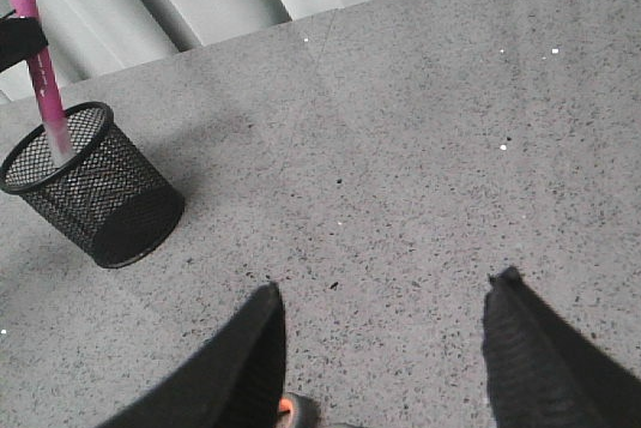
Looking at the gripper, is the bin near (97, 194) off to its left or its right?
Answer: Left
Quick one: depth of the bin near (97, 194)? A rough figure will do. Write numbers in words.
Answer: Forty-one centimetres
